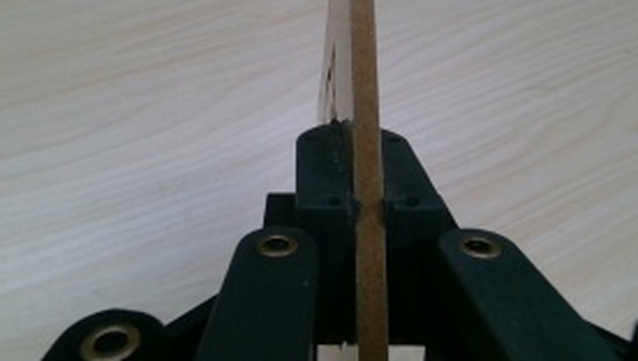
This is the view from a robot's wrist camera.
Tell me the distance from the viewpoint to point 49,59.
Looks like 30.9 centimetres.

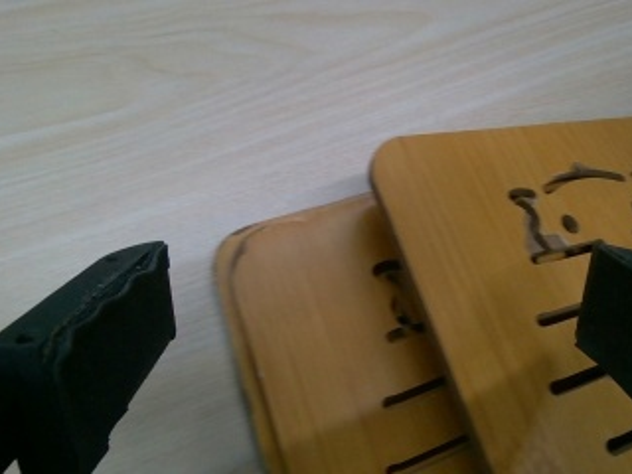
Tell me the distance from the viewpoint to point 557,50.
Looks like 17.9 centimetres.

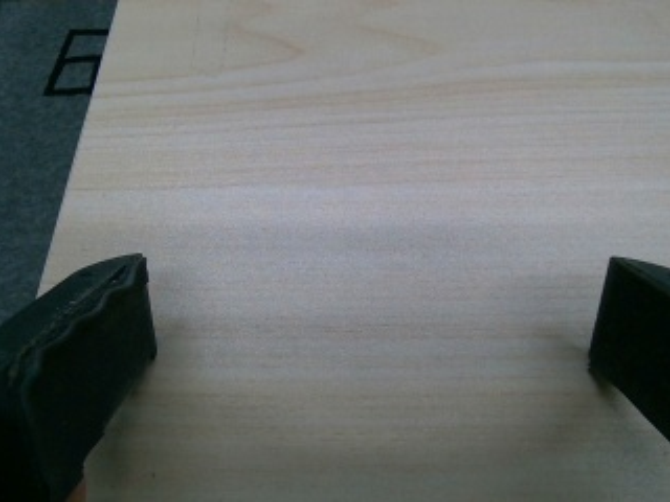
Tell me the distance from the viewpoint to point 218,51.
Looks like 13.9 centimetres.

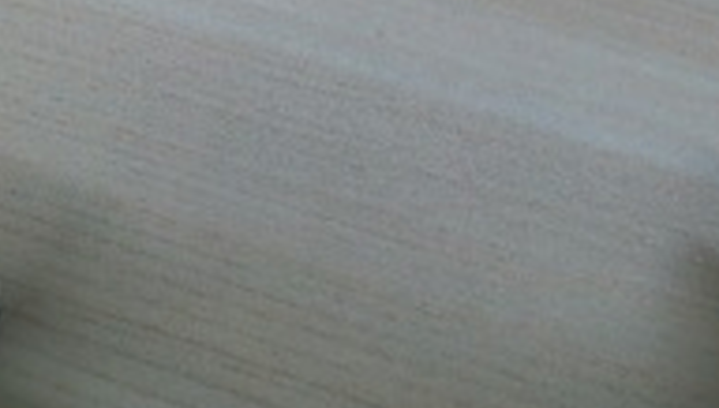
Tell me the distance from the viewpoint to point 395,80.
Looks like 11.4 centimetres.

